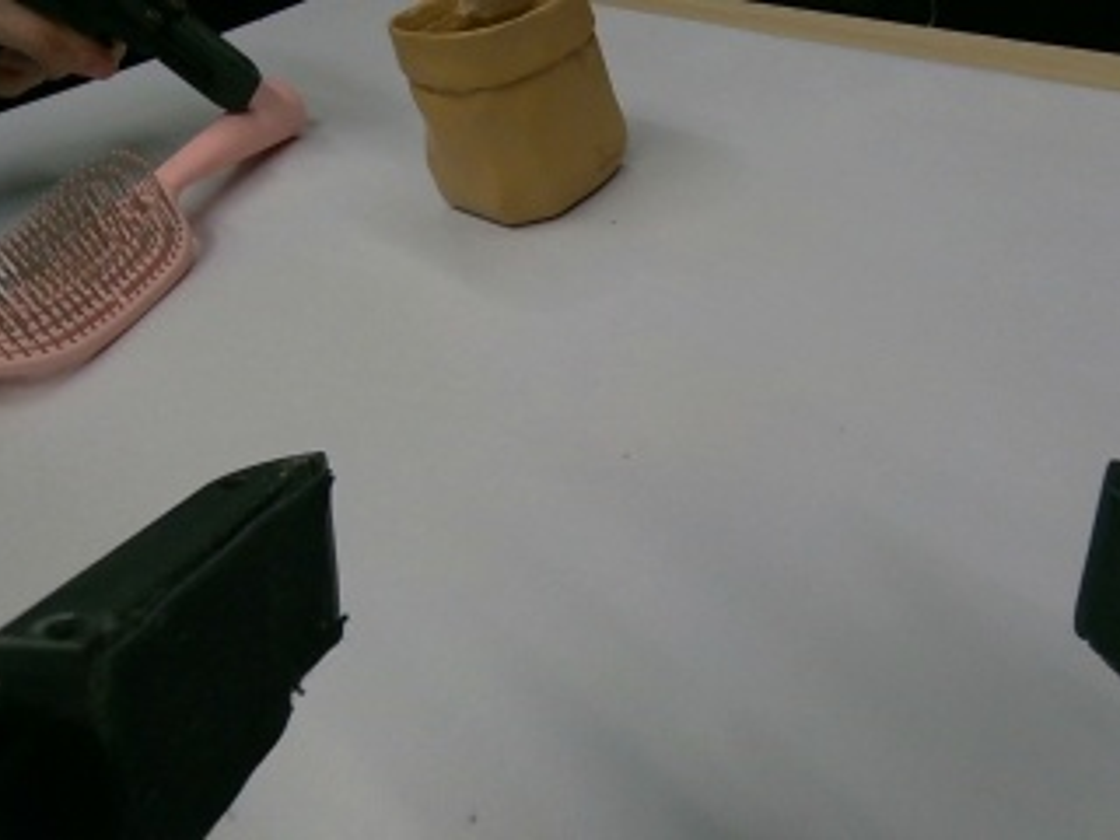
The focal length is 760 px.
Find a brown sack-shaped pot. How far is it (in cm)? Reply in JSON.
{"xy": [509, 78], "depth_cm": 27.2}
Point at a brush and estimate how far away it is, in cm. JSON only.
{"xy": [29, 306], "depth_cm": 29.9}
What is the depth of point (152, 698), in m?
0.058
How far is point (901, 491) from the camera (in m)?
0.195
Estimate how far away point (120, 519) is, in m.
0.228
